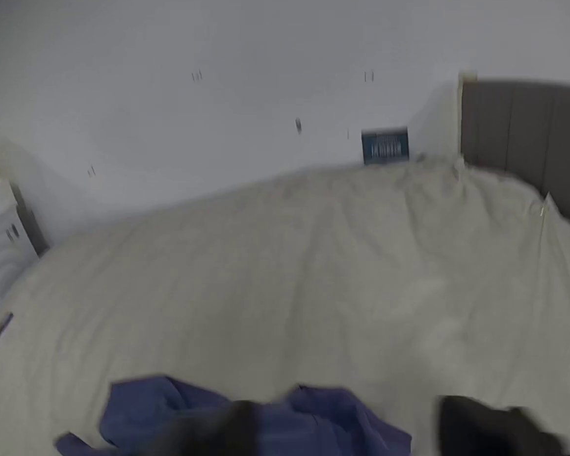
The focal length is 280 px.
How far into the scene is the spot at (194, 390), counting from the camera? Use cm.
Around 28.7 cm
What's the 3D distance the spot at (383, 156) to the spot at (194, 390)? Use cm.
Around 99.5 cm
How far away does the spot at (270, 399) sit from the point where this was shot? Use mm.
Around 258 mm
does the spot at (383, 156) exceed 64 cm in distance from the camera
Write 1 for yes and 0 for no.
1
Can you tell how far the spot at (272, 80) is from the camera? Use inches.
Around 37.3 in
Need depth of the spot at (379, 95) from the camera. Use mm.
Around 925 mm
